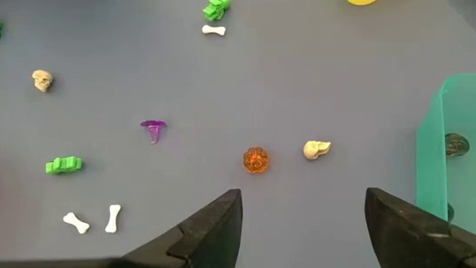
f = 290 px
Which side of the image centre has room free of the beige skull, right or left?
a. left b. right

a.

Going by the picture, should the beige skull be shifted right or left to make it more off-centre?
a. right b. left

a.

